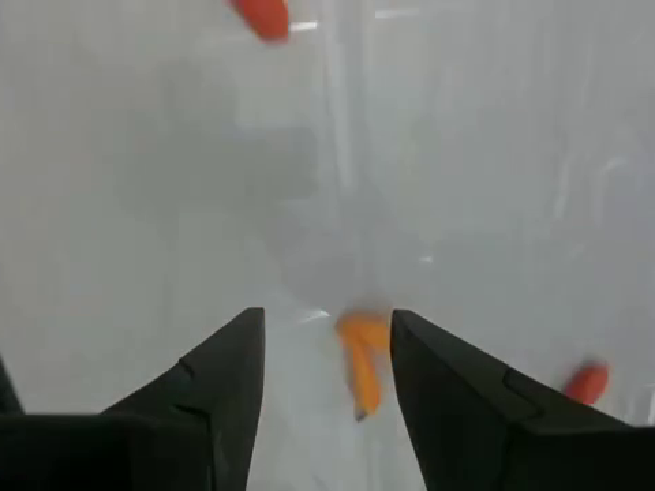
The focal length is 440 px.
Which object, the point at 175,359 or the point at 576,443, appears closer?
the point at 576,443

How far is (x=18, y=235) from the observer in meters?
0.171

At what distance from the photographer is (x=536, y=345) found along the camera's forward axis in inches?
10.93

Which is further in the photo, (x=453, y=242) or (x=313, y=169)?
(x=453, y=242)

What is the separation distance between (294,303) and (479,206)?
10.7 centimetres

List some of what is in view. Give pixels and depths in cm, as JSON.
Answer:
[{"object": "orange chilli", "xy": [363, 358], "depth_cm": 22.8}]

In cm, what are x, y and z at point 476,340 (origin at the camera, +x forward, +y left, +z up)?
(26.2, -8.5, -5.5)

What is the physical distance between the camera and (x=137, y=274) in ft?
0.629

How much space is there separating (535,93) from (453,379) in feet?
0.626

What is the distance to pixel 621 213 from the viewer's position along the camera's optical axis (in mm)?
262

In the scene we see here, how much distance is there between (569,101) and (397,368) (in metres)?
0.191

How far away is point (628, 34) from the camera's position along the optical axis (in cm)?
22.6

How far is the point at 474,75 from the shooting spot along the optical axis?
20.9 cm

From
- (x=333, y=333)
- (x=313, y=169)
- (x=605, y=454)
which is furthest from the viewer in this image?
(x=333, y=333)

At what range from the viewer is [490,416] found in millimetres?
67

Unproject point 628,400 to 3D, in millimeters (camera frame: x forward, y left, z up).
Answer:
(320, -206, -107)

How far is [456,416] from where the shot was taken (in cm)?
7.6

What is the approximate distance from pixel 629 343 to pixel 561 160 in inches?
5.67
